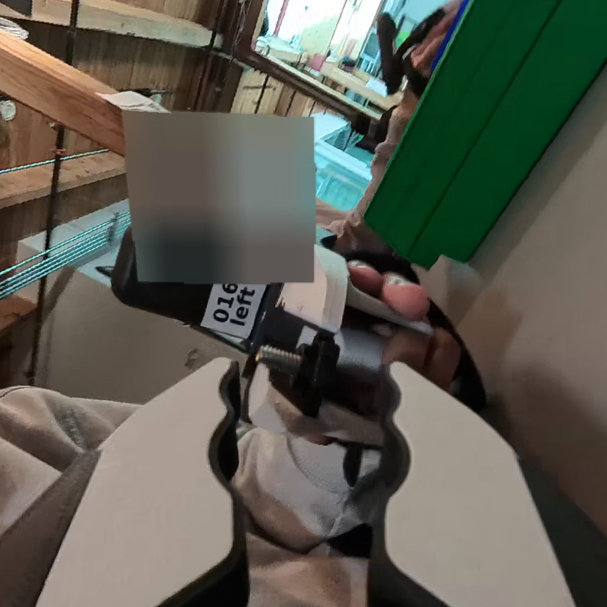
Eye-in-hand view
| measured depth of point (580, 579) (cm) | 6.4 |
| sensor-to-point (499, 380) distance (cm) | 25.4 |
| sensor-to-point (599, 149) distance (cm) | 29.9 |
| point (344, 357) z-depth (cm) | 22.7 |
